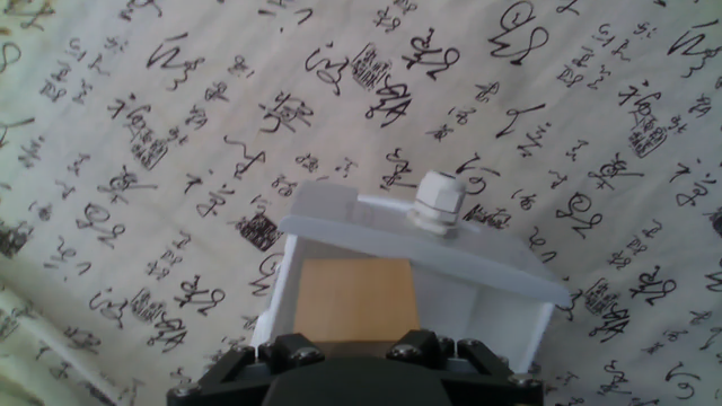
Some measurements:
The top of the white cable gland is 16 cm above the bed.
